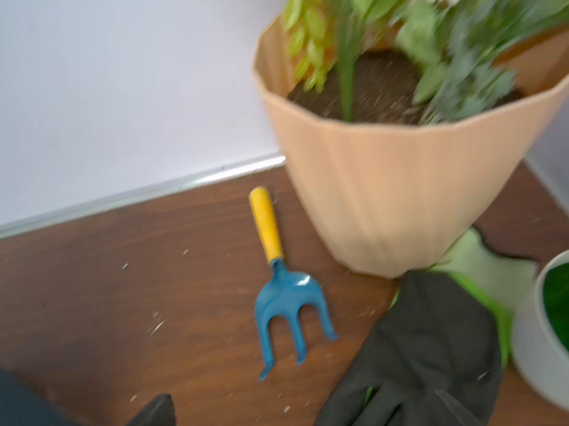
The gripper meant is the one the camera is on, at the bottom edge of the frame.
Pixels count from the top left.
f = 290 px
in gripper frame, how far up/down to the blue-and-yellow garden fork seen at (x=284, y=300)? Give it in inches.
For the arm to point straight at the blue-and-yellow garden fork seen at (x=284, y=300), its up/down shift in the end effector's frame is 3.4 inches down.
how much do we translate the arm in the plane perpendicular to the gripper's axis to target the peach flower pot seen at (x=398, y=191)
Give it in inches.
Move 2.6 inches to the right and 1.6 inches up.
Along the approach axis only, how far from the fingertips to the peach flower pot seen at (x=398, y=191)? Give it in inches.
Something like 3.9 inches.
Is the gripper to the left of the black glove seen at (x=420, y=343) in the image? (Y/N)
Y
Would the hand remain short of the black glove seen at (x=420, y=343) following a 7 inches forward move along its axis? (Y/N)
N
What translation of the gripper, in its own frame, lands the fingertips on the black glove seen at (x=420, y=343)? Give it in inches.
In the end effector's own frame, reaching the black glove seen at (x=420, y=343) takes a move of 4.4 inches to the right, 3.2 inches down and 4.5 inches forward.
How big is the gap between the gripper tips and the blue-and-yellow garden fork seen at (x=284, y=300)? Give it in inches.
Something like 7.7 inches.
